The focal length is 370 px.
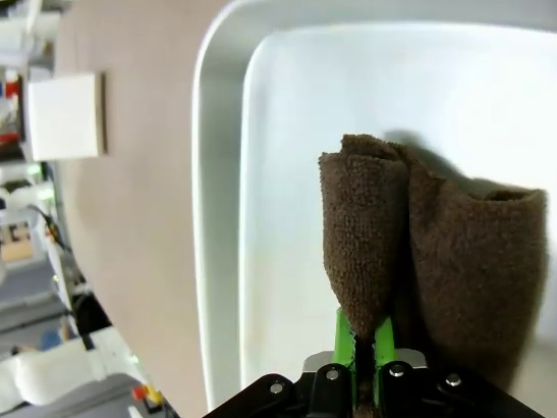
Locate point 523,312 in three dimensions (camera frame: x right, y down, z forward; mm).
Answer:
(84, 35, 105)

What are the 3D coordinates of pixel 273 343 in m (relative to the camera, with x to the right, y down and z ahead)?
(-0.004, 0.088, 0.235)

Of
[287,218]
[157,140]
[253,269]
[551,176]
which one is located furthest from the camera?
[157,140]

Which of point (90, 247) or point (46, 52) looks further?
point (46, 52)

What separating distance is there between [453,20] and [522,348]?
12.2 centimetres

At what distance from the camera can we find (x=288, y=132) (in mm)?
188

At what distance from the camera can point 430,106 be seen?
12.8 centimetres

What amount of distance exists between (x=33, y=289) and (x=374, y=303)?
19.826 feet

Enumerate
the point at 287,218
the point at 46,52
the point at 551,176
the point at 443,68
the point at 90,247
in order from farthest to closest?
the point at 46,52 > the point at 90,247 > the point at 287,218 > the point at 443,68 > the point at 551,176

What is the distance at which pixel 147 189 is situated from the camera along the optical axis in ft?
1.155

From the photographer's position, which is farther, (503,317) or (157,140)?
(157,140)

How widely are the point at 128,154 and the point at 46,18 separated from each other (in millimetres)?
1946

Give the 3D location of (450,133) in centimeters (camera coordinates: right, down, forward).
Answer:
(6.3, -2.8, 12.5)

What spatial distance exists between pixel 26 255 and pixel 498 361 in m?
3.357

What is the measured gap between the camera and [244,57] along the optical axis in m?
0.196

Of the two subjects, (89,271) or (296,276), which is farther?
(89,271)

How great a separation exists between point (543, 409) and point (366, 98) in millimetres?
150

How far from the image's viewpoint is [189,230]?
29.4 cm

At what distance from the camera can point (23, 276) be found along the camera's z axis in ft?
15.211

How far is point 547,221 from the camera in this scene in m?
0.102

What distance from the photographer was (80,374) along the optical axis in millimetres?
716

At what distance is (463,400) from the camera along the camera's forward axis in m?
0.077

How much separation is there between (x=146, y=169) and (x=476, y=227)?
310 millimetres
